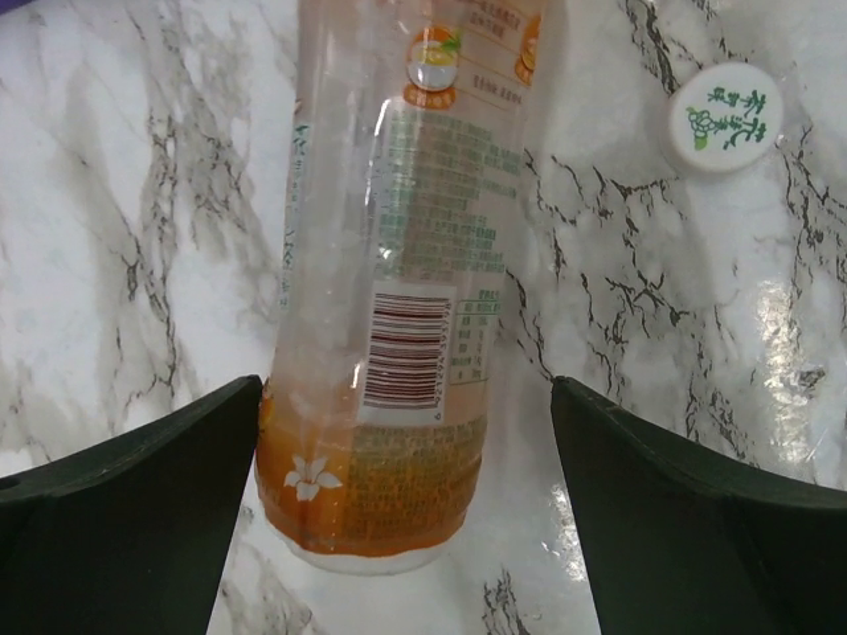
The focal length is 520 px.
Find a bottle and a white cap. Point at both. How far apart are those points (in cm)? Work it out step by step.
Bottle: at (413, 86), depth: about 10.5 cm
White cap: at (724, 115), depth: about 14.1 cm
Offset in the image plane: about 8.5 cm
Depth offset = 14.1 - 10.5 = 3.6 cm
Total distance = sqrt(offset in the image plane^2 + depth offset^2) = sqrt(8.5^2 + 3.6^2) = 9.2 cm
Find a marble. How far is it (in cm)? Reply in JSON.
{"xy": [690, 296], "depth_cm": 15.9}
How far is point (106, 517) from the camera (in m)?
0.074
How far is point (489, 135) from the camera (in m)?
0.116
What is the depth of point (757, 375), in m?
0.158
